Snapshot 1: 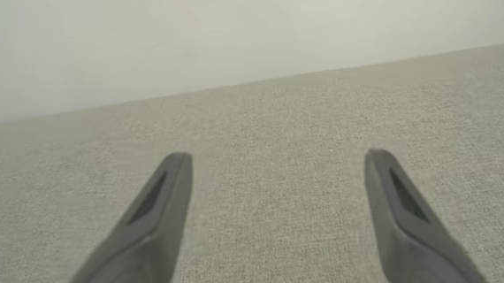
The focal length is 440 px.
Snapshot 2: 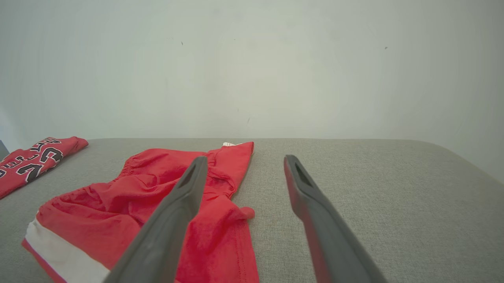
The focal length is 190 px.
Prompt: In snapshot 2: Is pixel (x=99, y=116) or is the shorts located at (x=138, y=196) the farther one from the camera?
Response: Comparing how far pixel (x=99, y=116) and the shorts located at (x=138, y=196) are from the camera, the farther is pixel (x=99, y=116).

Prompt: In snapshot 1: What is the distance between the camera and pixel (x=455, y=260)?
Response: The camera sees pixel (x=455, y=260) at a depth of 2.9 inches.

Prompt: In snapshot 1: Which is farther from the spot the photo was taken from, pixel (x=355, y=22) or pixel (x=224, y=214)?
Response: Given pixel (x=355, y=22) and pixel (x=224, y=214), the farther one from the lens is pixel (x=355, y=22).

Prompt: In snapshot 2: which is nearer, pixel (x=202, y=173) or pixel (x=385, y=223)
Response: In the comparison between pixel (x=202, y=173) and pixel (x=385, y=223), the closer to the camera is pixel (x=202, y=173).

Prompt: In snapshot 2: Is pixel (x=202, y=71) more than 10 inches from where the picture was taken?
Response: Yes

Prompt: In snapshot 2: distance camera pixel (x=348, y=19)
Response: Seen from the camera, pixel (x=348, y=19) lies at a depth of 19.1 inches.

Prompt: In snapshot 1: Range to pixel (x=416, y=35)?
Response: Pixel (x=416, y=35) has a depth from the camera of 21.8 inches.

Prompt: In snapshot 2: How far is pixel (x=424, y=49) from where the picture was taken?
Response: From the lens, pixel (x=424, y=49) is about 19.0 inches away.

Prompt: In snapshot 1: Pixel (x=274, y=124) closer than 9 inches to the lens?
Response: No

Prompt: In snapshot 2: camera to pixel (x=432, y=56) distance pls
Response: The z-distance from the camera to pixel (x=432, y=56) is 19.1 inches.

